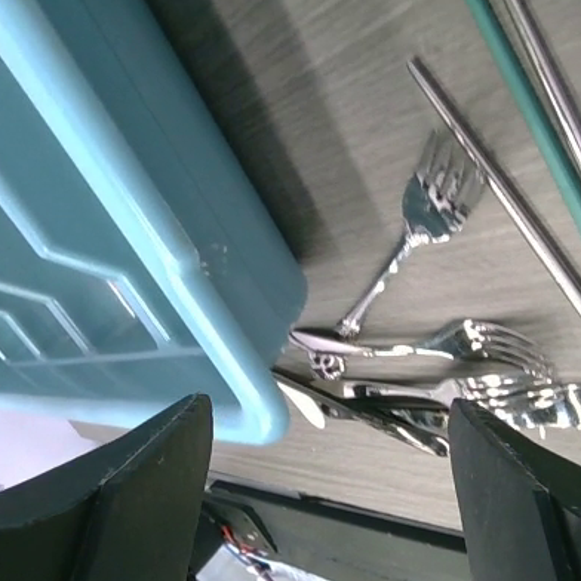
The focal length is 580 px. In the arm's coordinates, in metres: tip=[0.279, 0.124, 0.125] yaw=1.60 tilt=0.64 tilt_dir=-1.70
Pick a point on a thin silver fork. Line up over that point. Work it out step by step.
Thin silver fork: pixel (443, 188)
Where the gripper would land: (506, 220)
Offset right in the picture ≈ -0.026 m
Offset up in the picture ≈ 0.003 m
Picture right, in the arm's axes = (cos(yaw), sin(yaw)) = (cos(1.60), sin(1.60)) = (-0.029, 1.000)
Picture up, in the arm's axes = (-sin(yaw), cos(yaw)) = (-1.000, -0.029)
Move = offset right × picture right + offset up × picture up = -0.026 × (-0.029, 1.000) + 0.003 × (-1.000, -0.029) = (-0.002, -0.026) m
Target = tip + move = (0.279, 0.124) + (-0.002, -0.026) = (0.277, 0.098) m
Length of the move = √((-0.002)² + (-0.026)²) = 0.026 m
Already lined up (within 0.02 m)? 0.026 ≥ 0.02, so no
